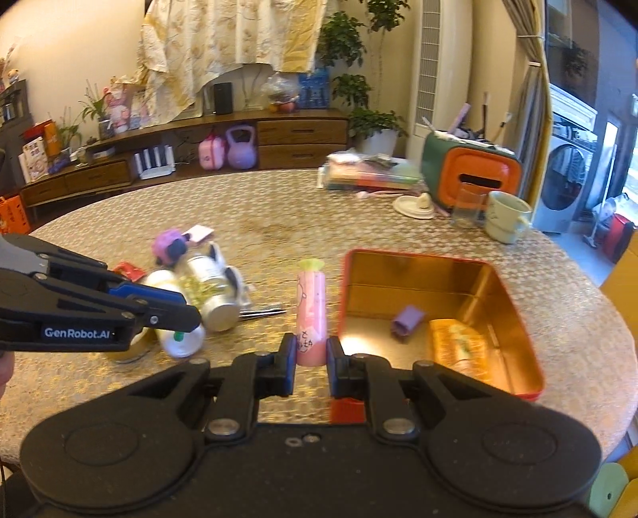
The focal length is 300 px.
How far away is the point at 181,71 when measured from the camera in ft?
4.503

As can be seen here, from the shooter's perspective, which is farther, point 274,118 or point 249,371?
point 274,118

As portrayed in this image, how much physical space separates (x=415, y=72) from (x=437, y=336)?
1699 millimetres

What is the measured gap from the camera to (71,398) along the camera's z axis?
0.716 ft

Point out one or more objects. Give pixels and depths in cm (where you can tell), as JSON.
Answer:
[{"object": "pink tube", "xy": [311, 315], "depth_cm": 14.3}, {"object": "red tin box", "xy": [534, 351]}, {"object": "orange packet", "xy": [459, 343], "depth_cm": 26.0}]

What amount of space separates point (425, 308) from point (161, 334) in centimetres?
29.3

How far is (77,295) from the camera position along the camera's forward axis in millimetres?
109

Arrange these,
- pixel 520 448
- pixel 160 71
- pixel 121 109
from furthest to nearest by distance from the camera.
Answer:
1. pixel 121 109
2. pixel 160 71
3. pixel 520 448

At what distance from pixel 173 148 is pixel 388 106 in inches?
55.26

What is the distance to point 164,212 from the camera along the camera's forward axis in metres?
0.543

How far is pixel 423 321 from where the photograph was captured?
12.72 inches

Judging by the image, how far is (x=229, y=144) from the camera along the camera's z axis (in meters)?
1.597

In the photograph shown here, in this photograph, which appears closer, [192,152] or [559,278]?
[559,278]

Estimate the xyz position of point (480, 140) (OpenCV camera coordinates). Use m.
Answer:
(0.344, -0.271, 0.495)

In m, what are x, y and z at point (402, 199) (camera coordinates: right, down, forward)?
(0.181, -0.148, 0.572)

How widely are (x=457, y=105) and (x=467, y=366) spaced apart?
1.734 meters

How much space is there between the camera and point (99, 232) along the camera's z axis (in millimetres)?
488

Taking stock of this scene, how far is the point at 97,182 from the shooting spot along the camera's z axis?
1.508 metres
